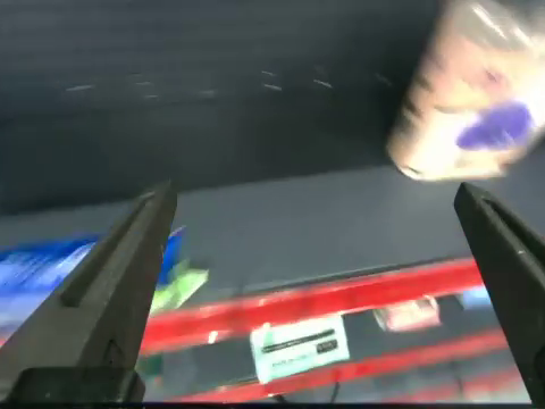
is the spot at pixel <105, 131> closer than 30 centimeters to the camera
No.
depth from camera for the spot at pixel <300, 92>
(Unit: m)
Around 0.559 meters.
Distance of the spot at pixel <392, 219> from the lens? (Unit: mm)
417 millimeters, roughly.
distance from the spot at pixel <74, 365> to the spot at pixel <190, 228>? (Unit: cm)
About 35.3 centimeters, straight-line.
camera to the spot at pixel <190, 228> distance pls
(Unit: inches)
Estimated at 16.4 inches.
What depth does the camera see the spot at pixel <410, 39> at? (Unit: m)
The camera is 0.517 meters from the spot at pixel <410, 39>.
